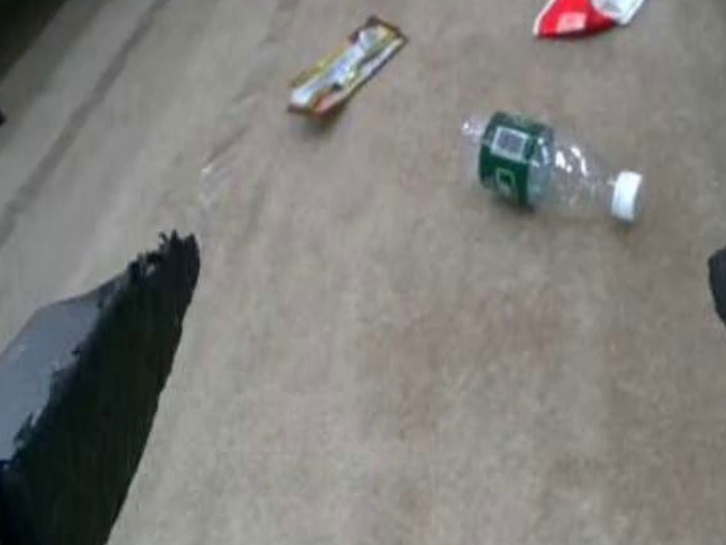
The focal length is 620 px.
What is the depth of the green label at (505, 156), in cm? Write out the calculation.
Physical size: about 5.1 cm
Edge pixels: (480, 149), (532, 164)
Size in pixels = sqrt((532 - 480)^2 + (164 - 149)^2) = 54 px
Distance = focal length * physical size / size in pixels = 620 * 5.1 / 54 = 58.6 cm
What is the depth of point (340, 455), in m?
0.50
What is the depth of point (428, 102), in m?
0.76
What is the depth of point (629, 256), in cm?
53.8
